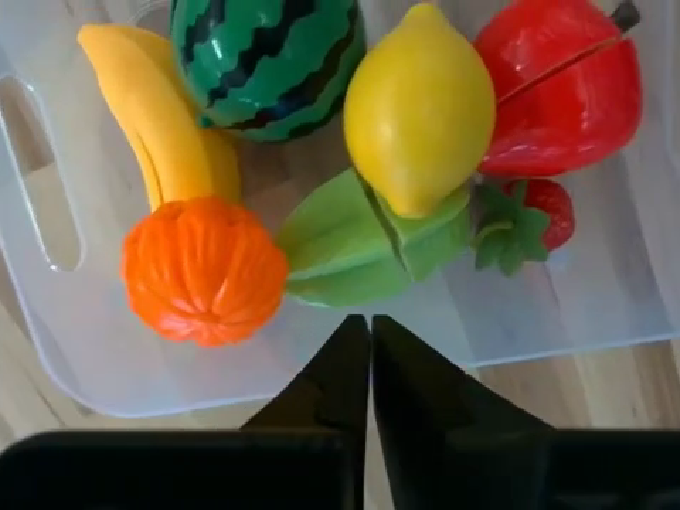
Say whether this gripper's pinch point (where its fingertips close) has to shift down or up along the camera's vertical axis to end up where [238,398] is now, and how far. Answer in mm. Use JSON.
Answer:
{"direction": "down", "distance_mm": 48}

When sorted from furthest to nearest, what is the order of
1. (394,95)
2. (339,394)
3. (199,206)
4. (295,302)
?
(295,302), (199,206), (394,95), (339,394)

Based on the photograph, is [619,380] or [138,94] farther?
[619,380]

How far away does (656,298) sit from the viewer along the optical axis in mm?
208

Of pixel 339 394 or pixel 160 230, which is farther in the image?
pixel 160 230

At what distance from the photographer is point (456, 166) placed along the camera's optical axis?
12.8 centimetres

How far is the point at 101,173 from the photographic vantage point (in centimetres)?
19.3

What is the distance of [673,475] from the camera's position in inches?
1.42

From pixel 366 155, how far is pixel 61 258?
0.153 m

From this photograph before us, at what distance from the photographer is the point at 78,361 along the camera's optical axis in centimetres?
21.2

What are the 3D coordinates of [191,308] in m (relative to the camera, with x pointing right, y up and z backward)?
(-0.043, -0.016, -0.133)

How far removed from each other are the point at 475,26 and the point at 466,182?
75mm

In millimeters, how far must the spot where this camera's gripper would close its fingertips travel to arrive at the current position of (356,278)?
49

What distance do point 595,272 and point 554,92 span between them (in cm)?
10.7

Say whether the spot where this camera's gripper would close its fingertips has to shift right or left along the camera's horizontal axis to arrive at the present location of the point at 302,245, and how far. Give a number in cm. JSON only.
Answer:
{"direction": "left", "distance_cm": 2.2}

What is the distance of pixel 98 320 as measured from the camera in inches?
8.18

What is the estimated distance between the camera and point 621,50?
12.5 cm

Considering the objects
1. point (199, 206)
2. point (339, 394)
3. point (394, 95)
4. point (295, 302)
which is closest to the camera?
point (339, 394)

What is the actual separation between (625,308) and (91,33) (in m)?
0.243

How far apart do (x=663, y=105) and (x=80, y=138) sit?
242 mm

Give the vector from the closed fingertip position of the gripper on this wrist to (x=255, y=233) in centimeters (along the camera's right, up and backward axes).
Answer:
(-3.5, 2.7, -3.2)

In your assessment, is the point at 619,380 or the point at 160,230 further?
the point at 619,380

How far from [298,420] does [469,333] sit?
6.49 inches

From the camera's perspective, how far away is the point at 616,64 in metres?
0.126

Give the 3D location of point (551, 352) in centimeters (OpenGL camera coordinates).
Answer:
(9.8, -4.5, -21.3)

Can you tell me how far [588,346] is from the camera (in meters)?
0.213

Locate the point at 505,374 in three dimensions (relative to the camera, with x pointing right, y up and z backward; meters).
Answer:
(0.078, -0.056, -0.216)
